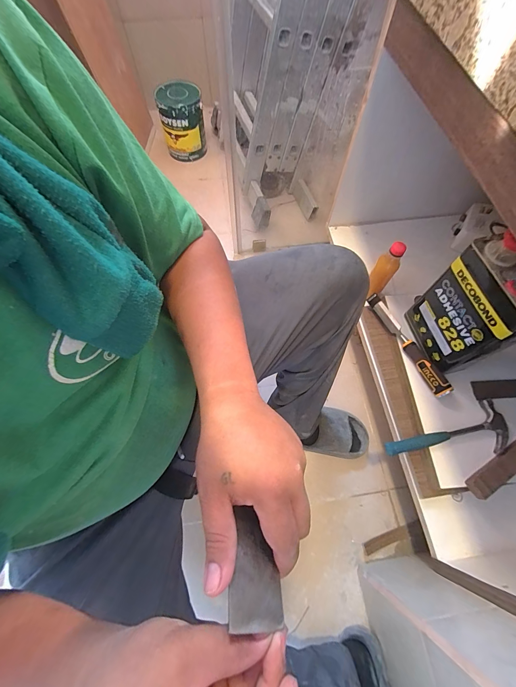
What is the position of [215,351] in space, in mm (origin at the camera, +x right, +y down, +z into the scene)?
(-39, 8, 269)

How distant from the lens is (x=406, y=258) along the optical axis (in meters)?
0.839

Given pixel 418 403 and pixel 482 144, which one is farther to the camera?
pixel 418 403

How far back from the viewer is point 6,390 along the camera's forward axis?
0.192 meters

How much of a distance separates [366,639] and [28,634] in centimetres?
63.9

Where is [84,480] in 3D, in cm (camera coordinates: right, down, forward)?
(-15.4, 12.1, 25.9)

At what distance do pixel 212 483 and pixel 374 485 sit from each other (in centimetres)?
65.7

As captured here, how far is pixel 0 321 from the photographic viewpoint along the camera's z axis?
0.558 feet

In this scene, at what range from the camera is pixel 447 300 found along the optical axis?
56.2 centimetres

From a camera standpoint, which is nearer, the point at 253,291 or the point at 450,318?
the point at 253,291

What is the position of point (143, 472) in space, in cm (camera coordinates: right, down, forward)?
(-12.4, 14.0, 31.6)

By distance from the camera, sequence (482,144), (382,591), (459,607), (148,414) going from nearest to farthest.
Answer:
(148,414) < (482,144) < (459,607) < (382,591)

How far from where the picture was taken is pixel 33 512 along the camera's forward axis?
0.230m

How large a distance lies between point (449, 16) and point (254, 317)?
1.383ft

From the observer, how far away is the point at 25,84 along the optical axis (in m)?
0.159

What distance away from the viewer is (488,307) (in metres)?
0.481

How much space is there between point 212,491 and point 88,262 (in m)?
0.175

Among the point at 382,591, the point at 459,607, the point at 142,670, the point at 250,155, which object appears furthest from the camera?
the point at 250,155

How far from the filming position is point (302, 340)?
0.446 meters

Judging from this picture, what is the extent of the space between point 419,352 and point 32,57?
2.306 feet

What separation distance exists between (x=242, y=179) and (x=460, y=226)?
29.74 inches

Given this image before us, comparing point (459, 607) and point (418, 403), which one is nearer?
point (459, 607)

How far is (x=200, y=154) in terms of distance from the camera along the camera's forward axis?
1.249 metres
